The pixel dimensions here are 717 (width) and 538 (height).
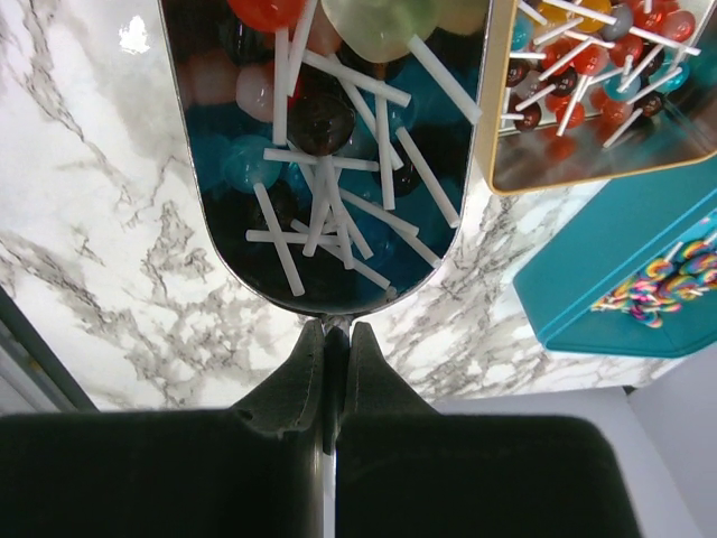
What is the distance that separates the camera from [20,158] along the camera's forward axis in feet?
0.698

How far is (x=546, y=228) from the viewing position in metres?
0.313

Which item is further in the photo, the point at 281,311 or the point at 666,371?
the point at 666,371

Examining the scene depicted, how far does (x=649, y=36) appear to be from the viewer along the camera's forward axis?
0.192 metres

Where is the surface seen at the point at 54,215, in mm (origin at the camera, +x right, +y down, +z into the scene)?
(-171, -31, 243)

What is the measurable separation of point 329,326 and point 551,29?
0.160m

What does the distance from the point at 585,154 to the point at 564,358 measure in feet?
1.153

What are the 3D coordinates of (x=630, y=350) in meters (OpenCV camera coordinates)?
(0.233, 0.068, 0.378)

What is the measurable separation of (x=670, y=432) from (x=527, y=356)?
0.302 meters

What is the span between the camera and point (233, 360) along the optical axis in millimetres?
400

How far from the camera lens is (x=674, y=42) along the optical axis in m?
0.191

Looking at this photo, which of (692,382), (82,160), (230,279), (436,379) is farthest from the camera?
(692,382)

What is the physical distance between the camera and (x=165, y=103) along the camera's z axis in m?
0.202

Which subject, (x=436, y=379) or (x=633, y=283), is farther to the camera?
(x=436, y=379)

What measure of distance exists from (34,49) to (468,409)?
58.2 centimetres

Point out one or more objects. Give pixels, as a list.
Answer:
- metal scoop (325,146)
- teal tray (627,280)

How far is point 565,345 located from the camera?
34.7 centimetres

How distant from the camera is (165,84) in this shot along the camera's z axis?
0.195 m
